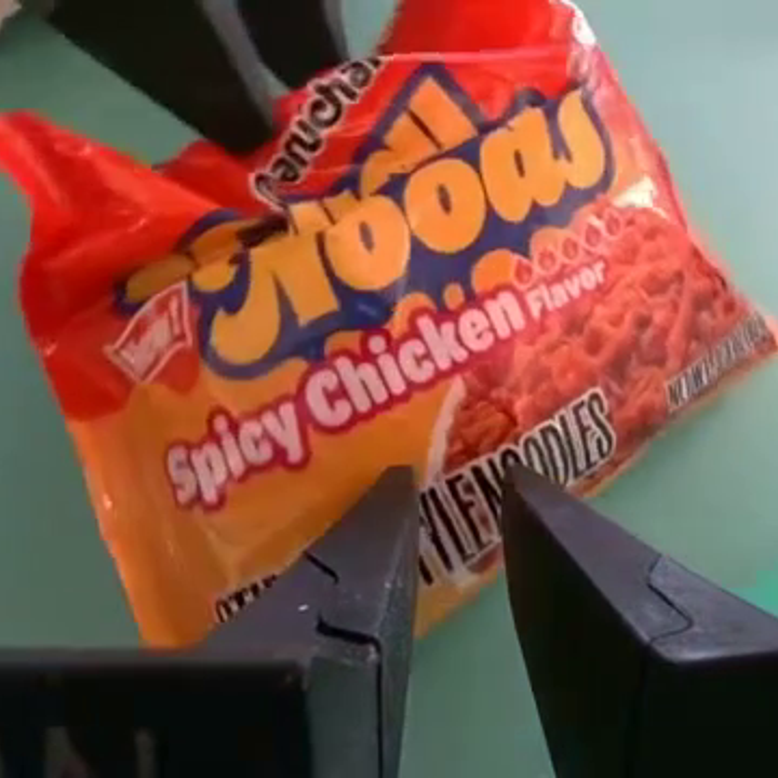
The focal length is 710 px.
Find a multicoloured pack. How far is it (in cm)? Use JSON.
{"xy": [422, 290], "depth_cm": 11.2}
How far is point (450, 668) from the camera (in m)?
0.129
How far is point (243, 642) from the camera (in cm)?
5.9
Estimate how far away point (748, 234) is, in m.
0.201
